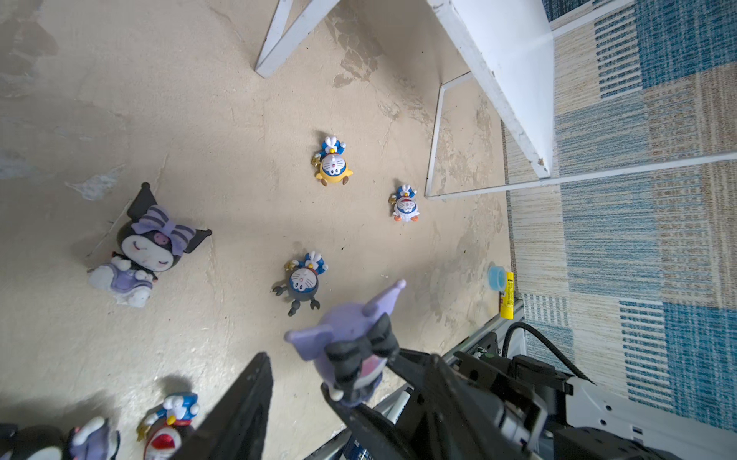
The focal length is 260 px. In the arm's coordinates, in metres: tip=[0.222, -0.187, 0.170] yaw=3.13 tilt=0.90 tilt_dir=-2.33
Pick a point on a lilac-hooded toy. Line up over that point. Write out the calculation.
Lilac-hooded toy: at (349, 345)
Where the gripper would land: (340, 365)
Offset right in the picture ≈ 0.004 m
Offset up in the picture ≈ 0.006 m
Picture right, in the arm's axes = (cos(yaw), sin(yaw)) = (cos(3.13), sin(3.13)) = (-1.000, 0.012)
Picture up, in the arm's axes = (-sin(yaw), cos(yaw)) = (-0.012, -1.000)
Move = offset right × picture right + offset up × picture up = 0.004 × (-1.000, 0.012) + 0.006 × (-0.012, -1.000) = (-0.004, -0.006) m
Goal = tip + move = (0.222, -0.187) + (-0.004, -0.006) = (0.218, -0.193) m
Length of the move = √((-0.004)² + (-0.006)²) = 0.007 m
Lined up already (within 0.02 m)? 0.007 < 0.02, so yes
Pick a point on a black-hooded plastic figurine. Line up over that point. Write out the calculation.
Black-hooded plastic figurine: at (154, 242)
Where the gripper would land: (340, 365)
Offset right in the picture ≈ -0.053 m
Offset up in the picture ≈ 0.048 m
Picture right, in the arm's axes = (cos(yaw), sin(yaw)) = (cos(3.13), sin(3.13)) = (-1.000, 0.012)
Picture up, in the arm's axes = (-sin(yaw), cos(yaw)) = (-0.012, -1.000)
Move = offset right × picture right + offset up × picture up = -0.053 × (-1.000, 0.012) + 0.048 × (-0.012, -1.000) = (0.052, -0.049) m
Goal = tip + move = (0.222, -0.187) + (0.052, -0.049) = (0.274, -0.236) m
Length of the move = √(0.052² + (-0.049)²) = 0.071 m
Lined up already (within 0.02 m)? 0.071 ≥ 0.02, so no
